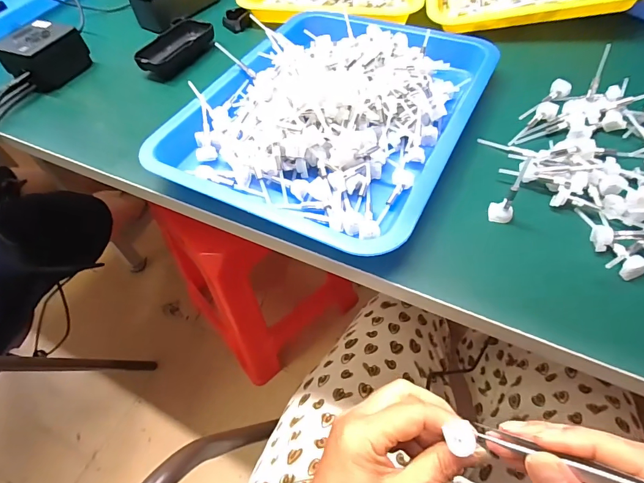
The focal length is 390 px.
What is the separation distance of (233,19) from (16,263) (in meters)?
0.558

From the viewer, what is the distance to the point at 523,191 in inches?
13.35

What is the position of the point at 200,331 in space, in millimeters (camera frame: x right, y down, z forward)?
(-345, 255, 1100)

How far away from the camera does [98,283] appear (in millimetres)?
1163

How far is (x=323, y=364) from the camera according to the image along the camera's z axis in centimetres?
51.2

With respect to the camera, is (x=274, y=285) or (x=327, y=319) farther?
(x=274, y=285)

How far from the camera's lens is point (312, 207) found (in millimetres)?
333

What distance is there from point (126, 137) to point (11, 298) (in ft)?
1.550

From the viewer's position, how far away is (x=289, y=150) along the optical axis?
0.331 m

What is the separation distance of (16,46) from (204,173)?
33.2 cm

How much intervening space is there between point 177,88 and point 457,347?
628 millimetres

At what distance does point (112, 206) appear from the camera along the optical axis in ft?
3.670

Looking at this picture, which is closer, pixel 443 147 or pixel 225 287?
pixel 443 147

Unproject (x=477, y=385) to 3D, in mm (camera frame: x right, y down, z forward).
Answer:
(254, 236, 637)

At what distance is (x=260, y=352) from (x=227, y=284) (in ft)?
0.898

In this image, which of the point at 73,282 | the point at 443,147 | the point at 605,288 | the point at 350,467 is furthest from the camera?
the point at 73,282

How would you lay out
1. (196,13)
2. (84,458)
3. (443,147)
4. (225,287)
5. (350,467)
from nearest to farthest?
(350,467)
(443,147)
(196,13)
(225,287)
(84,458)

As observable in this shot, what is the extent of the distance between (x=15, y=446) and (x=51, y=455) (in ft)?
0.332

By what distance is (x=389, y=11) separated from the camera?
52.3 cm

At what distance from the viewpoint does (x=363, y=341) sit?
51.6cm

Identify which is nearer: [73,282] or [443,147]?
[443,147]

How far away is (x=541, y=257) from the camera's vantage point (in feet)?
1.019

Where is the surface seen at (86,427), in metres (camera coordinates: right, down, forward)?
(-0.589, 0.464, 0.975)
